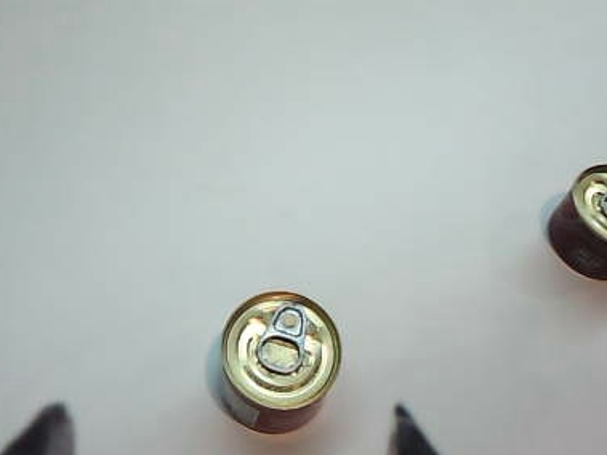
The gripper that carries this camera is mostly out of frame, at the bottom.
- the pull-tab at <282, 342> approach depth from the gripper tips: 6.9 in
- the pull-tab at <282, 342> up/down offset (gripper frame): 6.0 in down
